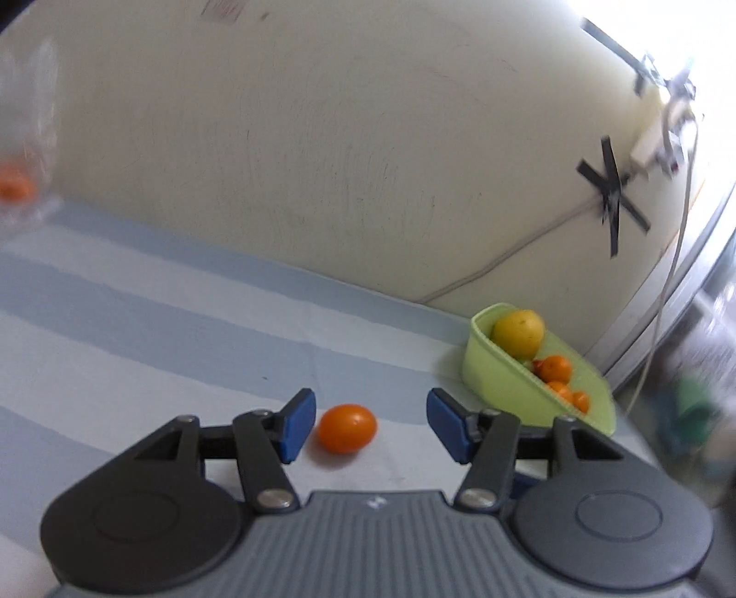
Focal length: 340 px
The point at (123, 143) appears at a camera distance of 21 centimeters.
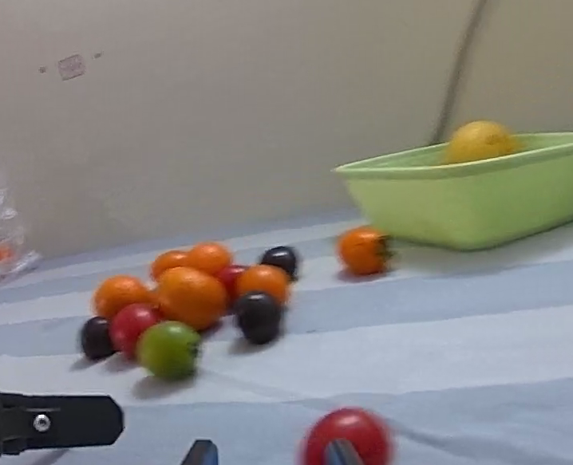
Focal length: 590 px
The point at (85, 231) appears at a camera distance of 67 centimeters.
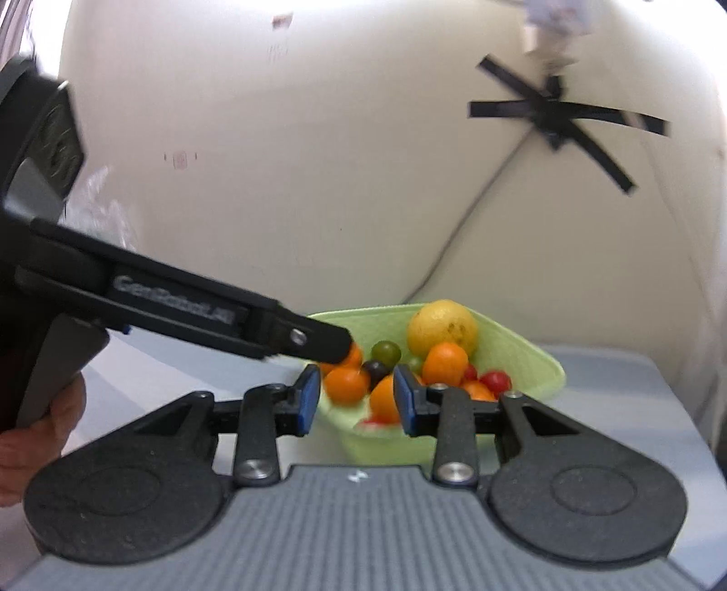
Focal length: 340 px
The point at (486, 123) appears at a camera distance of 30 centimeters.
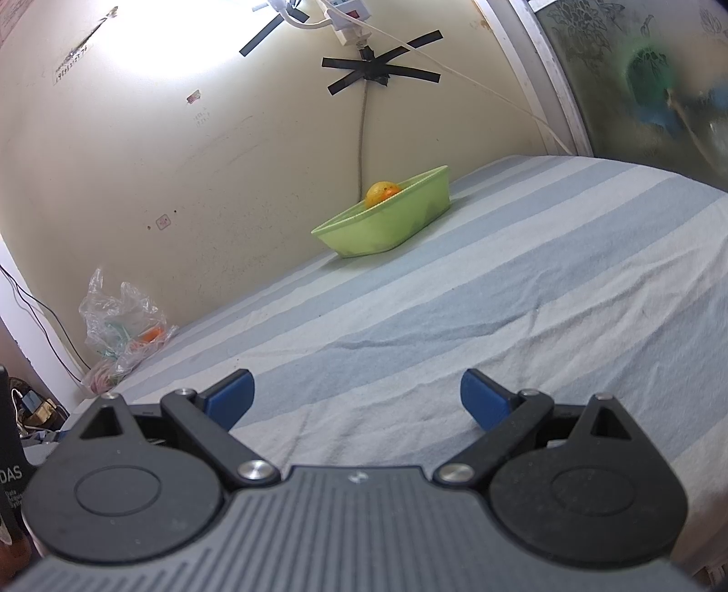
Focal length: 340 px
The point at (637, 170) appears at a camera distance of 24 centimeters.
